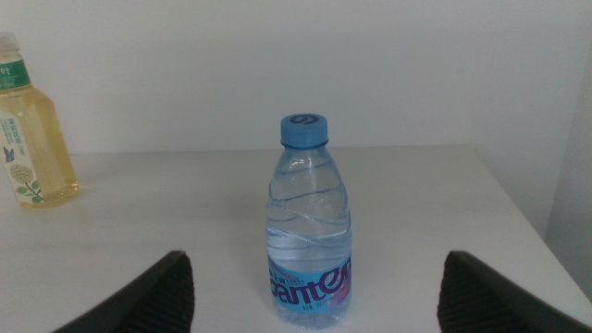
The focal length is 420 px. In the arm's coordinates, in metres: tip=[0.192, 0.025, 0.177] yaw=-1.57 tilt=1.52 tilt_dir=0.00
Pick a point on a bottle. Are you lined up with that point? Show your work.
Bottle: at (309, 221)
Spot straight below the gripper: below the picture
Gap right in the picture ≈ -0.001 m
Gap up in the picture ≈ 0.142 m
Picture right, in the arm's axes = (cos(yaw), sin(yaw)) = (cos(-1.57), sin(-1.57)) = (0.001, -1.000)
Picture up, in the arm's axes = (-sin(yaw), cos(yaw)) = (1.000, 0.001)
Move = gap right × picture right + gap up × picture up = -0.001 × (0.001, -1.000) + 0.142 × (1.000, 0.001) = (0.142, 0.001) m
Target = tip + move = (0.192, 0.025) + (0.142, 0.001) = (0.334, 0.026) m
Length of the move = √(0.142² + 0.001²) = 0.142 m
Lined up (within 0.02 m)? 0.142 ≥ 0.02, so no
